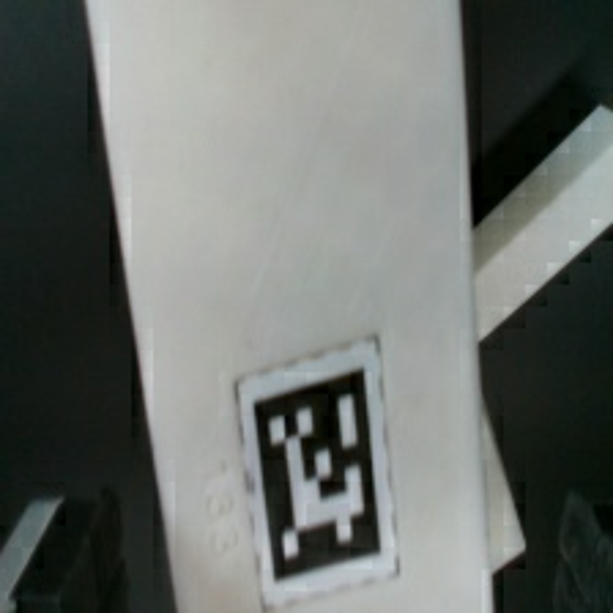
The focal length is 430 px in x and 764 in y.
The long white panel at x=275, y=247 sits 7.3 cm from the camera.
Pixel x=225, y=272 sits 7.4 cm from the camera.
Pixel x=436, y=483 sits 7.7 cm from the camera.
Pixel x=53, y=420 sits 28.6 cm from the camera.
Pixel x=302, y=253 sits 7.3 cm from the camera.
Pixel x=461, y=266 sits 7.2 cm from the camera.
